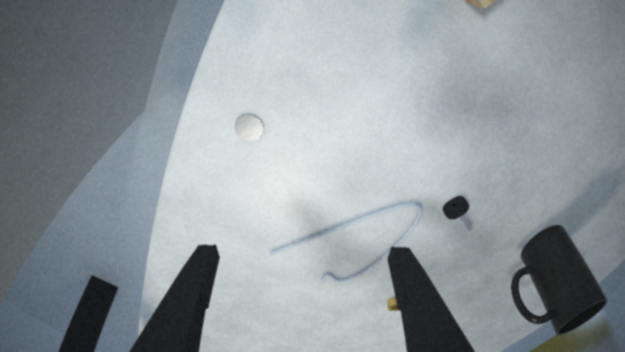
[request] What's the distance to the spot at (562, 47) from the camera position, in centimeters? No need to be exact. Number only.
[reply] 17
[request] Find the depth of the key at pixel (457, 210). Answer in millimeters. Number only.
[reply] 266
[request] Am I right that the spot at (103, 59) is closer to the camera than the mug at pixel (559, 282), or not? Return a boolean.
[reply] false
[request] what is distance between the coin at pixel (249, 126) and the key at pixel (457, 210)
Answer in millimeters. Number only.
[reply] 199
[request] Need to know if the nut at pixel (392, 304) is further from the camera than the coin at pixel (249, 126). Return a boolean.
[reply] true
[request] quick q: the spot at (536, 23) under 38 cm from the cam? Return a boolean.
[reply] true
